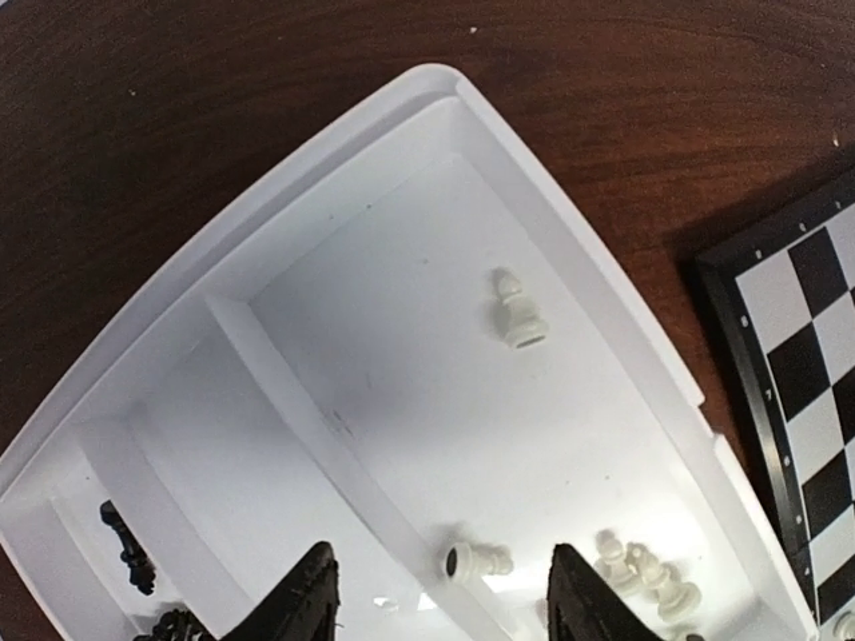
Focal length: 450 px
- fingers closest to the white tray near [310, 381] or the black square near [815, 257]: the white tray
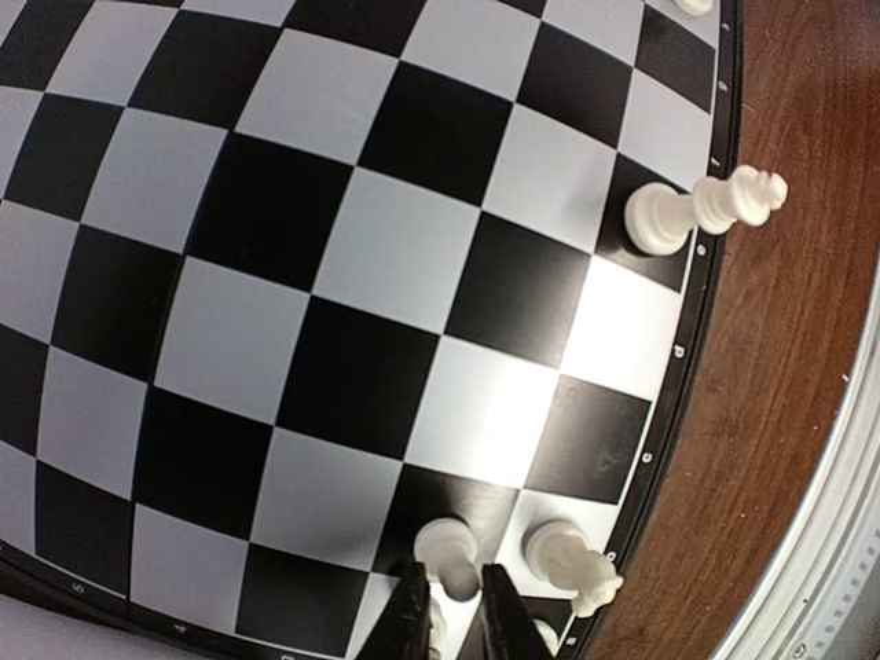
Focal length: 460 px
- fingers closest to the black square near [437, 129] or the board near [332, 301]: the board
